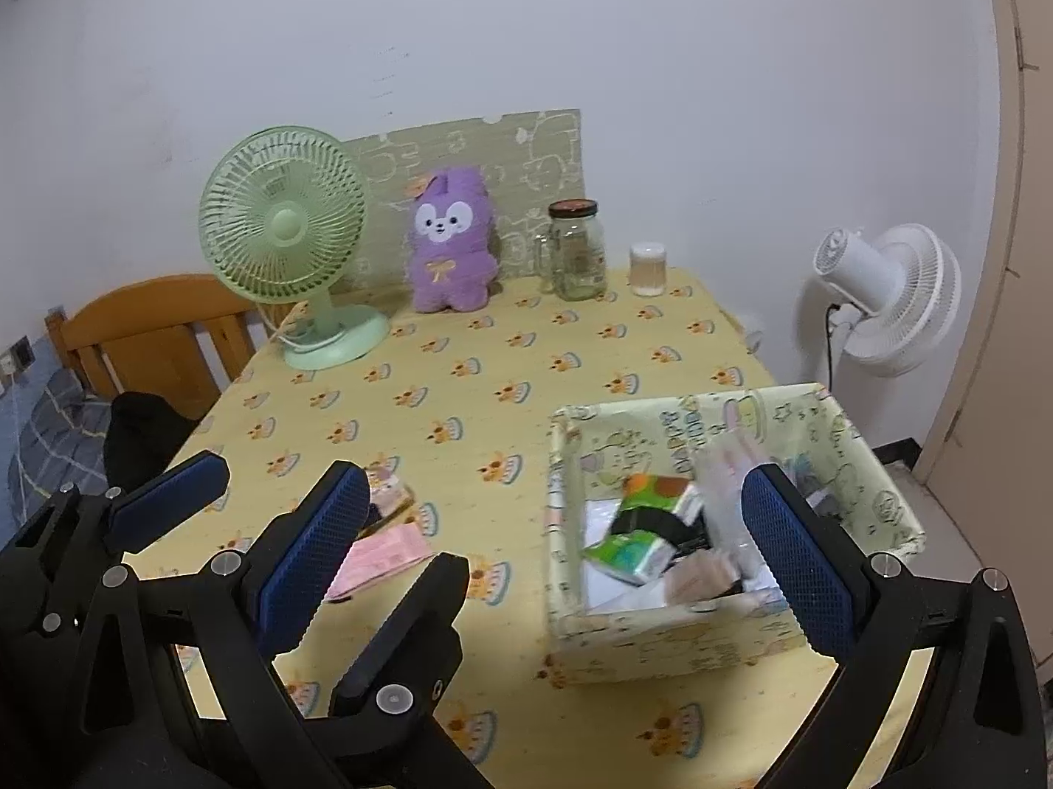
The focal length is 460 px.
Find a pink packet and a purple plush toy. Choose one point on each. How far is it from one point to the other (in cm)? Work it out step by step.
Pink packet: pixel (392, 551), depth ≈ 29.6 cm
Purple plush toy: pixel (453, 268), depth ≈ 64.2 cm
Difference in the image plane ≈ 26.1 cm
Depth difference = 64.2 − 29.6 = 34.6 cm
Straight-line distance = √(difference in the image plane² + depth difference²) = √(26.1² + 34.6²) = 43.3 cm
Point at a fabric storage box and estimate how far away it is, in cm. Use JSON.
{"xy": [601, 444], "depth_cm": 29.7}
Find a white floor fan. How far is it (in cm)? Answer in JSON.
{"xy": [896, 287], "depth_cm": 60.0}
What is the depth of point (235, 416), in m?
0.464
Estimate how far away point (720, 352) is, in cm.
51.3
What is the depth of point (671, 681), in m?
0.203
